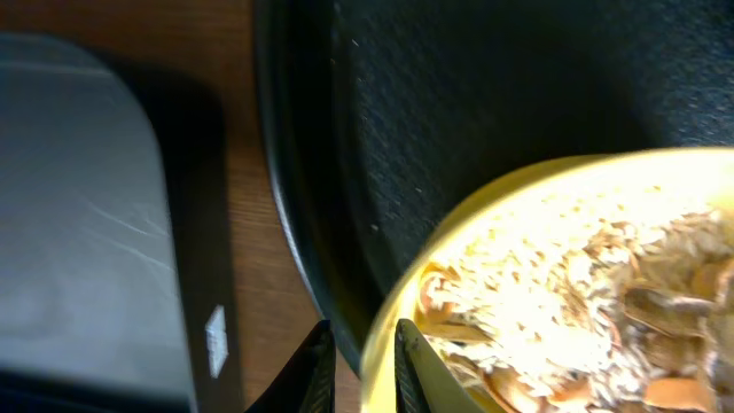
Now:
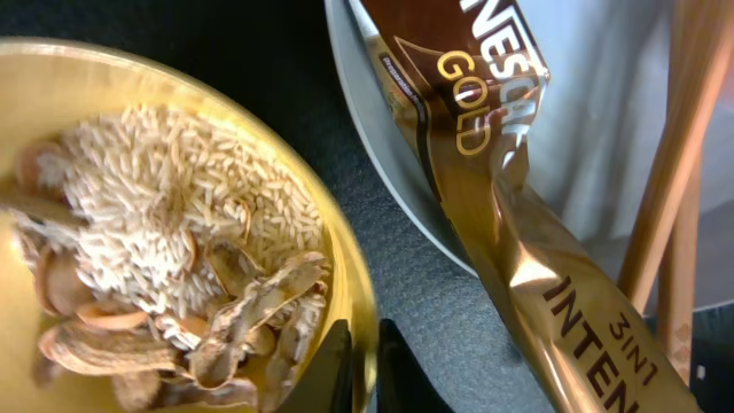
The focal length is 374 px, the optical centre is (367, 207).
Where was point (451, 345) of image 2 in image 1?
out of view
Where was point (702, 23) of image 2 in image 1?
out of view
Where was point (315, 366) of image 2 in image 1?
on the gripper
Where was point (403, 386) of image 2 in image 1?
on the gripper
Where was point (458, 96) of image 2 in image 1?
out of view
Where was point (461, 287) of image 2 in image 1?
out of view
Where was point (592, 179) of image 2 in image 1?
out of view
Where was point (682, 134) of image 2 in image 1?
out of view
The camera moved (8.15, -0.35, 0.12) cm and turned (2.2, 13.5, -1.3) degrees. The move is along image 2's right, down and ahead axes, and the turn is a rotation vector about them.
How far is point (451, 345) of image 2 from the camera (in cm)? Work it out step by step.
Same point in image 1: out of view, so can't triangulate
Depth ≈ 14.2 cm
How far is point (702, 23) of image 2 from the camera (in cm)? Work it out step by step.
Same point in image 1: out of view, so can't triangulate
Depth ≈ 8.6 cm
